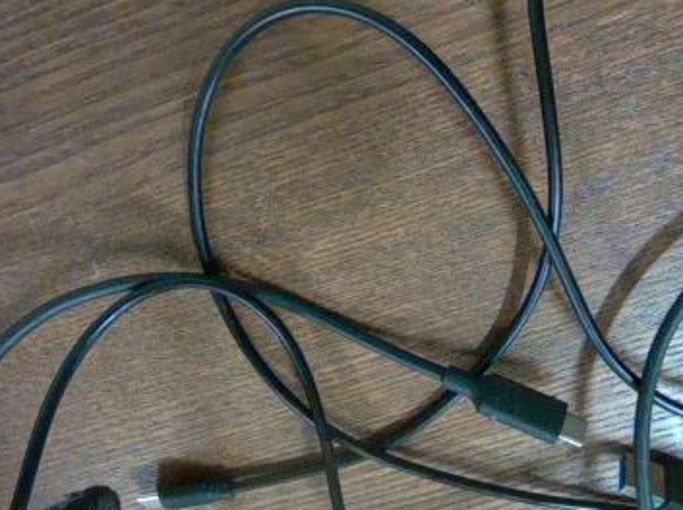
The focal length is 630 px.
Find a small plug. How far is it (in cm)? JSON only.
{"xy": [521, 406], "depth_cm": 17.4}
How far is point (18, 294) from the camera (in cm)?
18.1
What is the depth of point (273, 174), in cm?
16.9
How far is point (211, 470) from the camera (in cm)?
19.4
